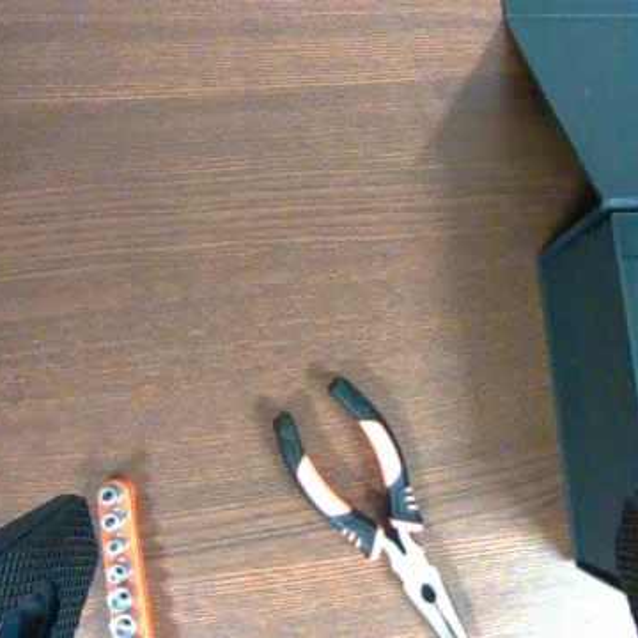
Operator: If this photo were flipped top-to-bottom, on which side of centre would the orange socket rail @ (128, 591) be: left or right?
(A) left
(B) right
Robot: (A) left
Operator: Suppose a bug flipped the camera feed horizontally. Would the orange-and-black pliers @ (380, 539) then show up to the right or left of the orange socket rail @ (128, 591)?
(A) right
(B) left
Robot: (B) left
